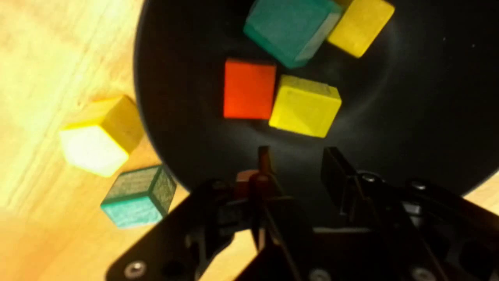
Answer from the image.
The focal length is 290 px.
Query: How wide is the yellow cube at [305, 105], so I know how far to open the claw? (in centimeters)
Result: 3.5
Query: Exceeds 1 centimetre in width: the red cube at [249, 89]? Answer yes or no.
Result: Yes
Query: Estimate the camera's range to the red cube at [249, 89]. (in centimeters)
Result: 15.7
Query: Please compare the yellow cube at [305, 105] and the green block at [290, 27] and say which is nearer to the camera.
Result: green block
